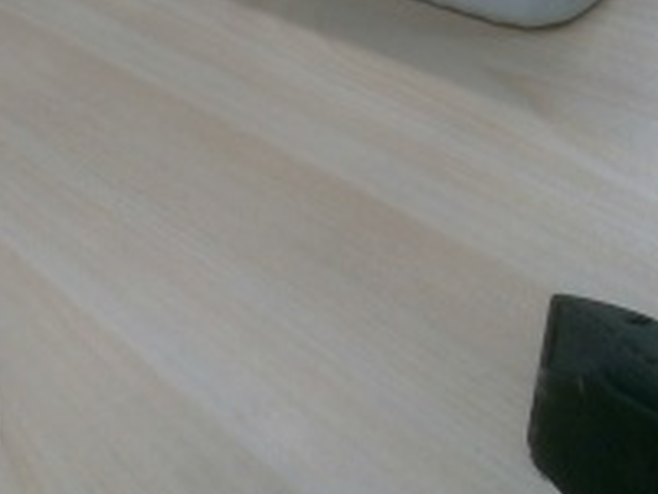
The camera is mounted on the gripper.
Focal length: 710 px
Tell me the distance between the camera and the spot at 368,462.
=> 160 mm
Which has more distance from the camera: the spot at 40,40 or the spot at 335,230?
=> the spot at 40,40
I want to know how far the spot at 417,27 is from the camera.
=> 269 mm
Give me the range from the camera to the spot at 152,318.
=> 186 mm
Looking at this photo, what's the depth of the spot at 145,247?
=> 203 mm
How far from the spot at 417,27 is the spot at 502,201?
=> 88 mm
